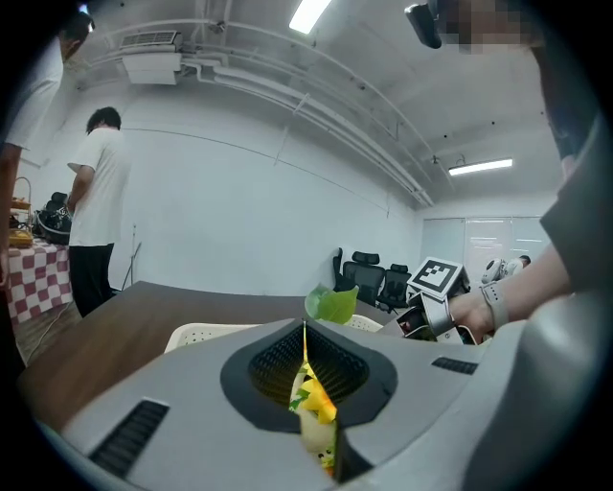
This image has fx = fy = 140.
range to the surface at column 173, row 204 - 1.23 m.
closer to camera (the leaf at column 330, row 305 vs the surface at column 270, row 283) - The leaf at column 330, row 305.
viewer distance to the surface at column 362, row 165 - 2.35 m.
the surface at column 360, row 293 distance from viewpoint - 1.54 m.
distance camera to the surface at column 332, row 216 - 2.09 m.
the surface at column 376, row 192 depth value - 2.52 m.
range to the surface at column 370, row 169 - 2.44 m.
